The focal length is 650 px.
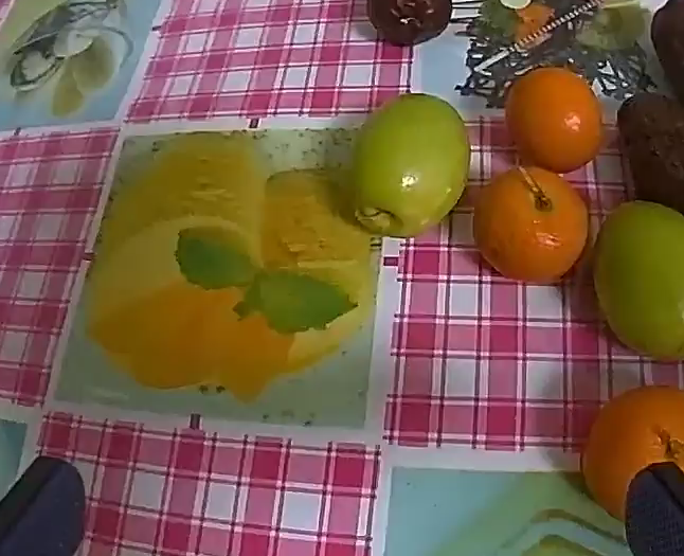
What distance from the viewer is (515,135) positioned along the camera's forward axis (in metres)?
0.202

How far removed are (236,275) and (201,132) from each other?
0.067 metres

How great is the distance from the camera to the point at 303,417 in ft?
0.639

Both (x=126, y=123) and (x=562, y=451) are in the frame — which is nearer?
(x=562, y=451)

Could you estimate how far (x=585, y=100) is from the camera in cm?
19.2

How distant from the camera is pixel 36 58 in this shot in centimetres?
29.7

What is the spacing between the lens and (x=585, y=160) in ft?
0.652

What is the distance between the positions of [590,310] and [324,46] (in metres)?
0.153

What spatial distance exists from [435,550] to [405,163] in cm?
11.2

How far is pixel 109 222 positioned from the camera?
24.0 centimetres

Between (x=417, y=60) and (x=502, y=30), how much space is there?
0.128 feet

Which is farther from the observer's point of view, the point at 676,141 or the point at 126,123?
the point at 126,123

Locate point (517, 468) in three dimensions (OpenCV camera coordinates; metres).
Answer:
(0.050, 0.055, 0.177)

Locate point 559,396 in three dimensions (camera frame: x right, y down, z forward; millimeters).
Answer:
(64, 35, 184)

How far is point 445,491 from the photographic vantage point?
178 millimetres

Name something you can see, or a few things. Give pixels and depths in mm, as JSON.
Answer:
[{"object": "tangerine", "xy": [650, 444], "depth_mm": 145}]

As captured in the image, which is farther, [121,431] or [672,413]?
[121,431]

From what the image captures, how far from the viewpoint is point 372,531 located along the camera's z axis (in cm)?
17.6
